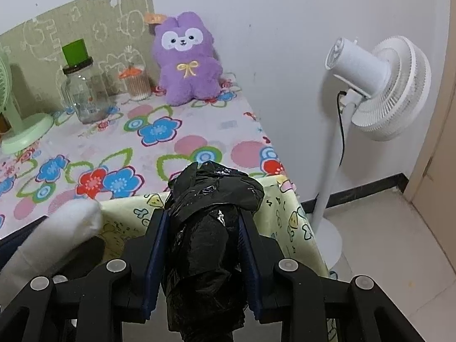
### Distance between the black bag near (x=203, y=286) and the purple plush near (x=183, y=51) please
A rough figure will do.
~49 cm.

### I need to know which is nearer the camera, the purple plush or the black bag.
The black bag.

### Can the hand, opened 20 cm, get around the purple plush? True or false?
True.

